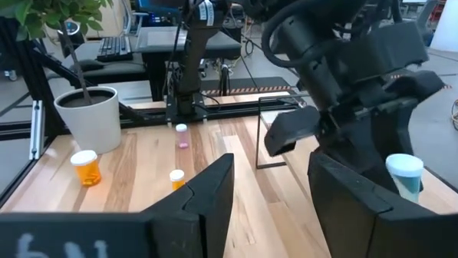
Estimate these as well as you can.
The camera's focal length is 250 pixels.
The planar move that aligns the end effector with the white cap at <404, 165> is 12 centimetres to the right and 6 centimetres down.
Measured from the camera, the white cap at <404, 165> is 21 centimetres away.
